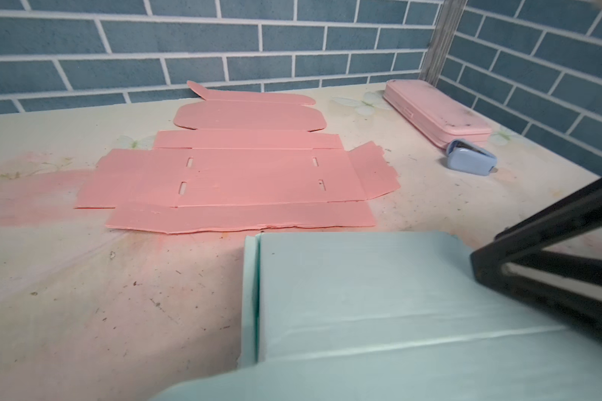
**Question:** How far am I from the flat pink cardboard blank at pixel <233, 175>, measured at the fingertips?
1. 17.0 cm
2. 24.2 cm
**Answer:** 2

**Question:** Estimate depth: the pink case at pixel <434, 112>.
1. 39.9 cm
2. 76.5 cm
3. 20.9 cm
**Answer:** 1

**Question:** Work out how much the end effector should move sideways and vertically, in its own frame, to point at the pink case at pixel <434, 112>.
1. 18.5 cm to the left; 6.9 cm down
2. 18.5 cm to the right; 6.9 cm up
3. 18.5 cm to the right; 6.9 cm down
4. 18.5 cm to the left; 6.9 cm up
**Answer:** 2

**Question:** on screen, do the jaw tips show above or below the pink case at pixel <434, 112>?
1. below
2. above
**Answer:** 1

